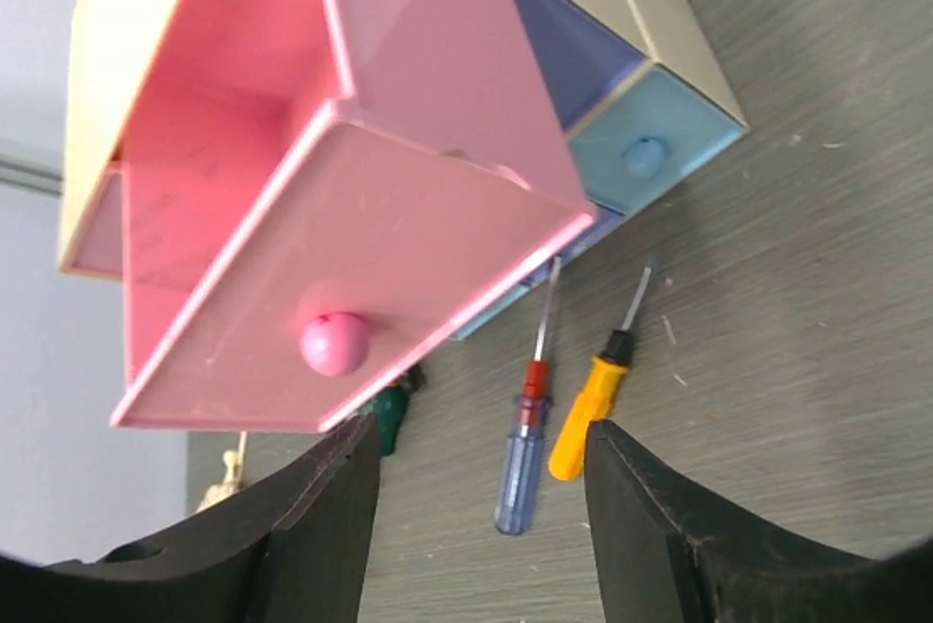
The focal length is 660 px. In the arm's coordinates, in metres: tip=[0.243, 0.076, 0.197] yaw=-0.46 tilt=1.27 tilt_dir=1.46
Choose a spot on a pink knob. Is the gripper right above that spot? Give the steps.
Pink knob: pixel (336, 338)
Spot straight below the gripper: (824, 468)
Error right in the picture ~ -0.044 m
Error up in the picture ~ 0.028 m
Picture right, in the arm's axes = (cos(yaw), sin(yaw)) = (cos(-0.46), sin(-0.46)) = (0.896, -0.444)
Picture up, in the arm's axes = (-sin(yaw), cos(yaw)) = (0.444, 0.896)
Move = error right * picture right + error up * picture up = -0.044 * (0.896, -0.444) + 0.028 * (0.444, 0.896) = (-0.027, 0.045) m
New position = tip + move = (0.243, 0.076) + (-0.027, 0.045) = (0.216, 0.121) m
Length of the move = sqrt((-0.027)**2 + 0.045**2) = 0.052 m
Lined up (within 0.02 m)? 0.052 >= 0.02, so no
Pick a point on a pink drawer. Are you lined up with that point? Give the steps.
Pink drawer: pixel (343, 145)
Spot straight below the gripper: (824, 468)
Error right in the picture ~ 0.012 m (measured parallel to the ground, though from here the point appears left of the landing spot)
Error up in the picture ~ 0.050 m
Picture right, in the arm's axes = (cos(yaw), sin(yaw)) = (cos(-0.46), sin(-0.46)) = (0.896, -0.444)
Picture up, in the arm's axes = (-sin(yaw), cos(yaw)) = (0.444, 0.896)
Move = error right * picture right + error up * picture up = 0.012 * (0.896, -0.444) + 0.050 * (0.444, 0.896) = (0.033, 0.039) m
New position = tip + move = (0.243, 0.076) + (0.033, 0.039) = (0.276, 0.115) m
Length of the move = sqrt(0.033**2 + 0.039**2) = 0.051 m
Lined up (within 0.02 m)? 0.051 >= 0.02, so no
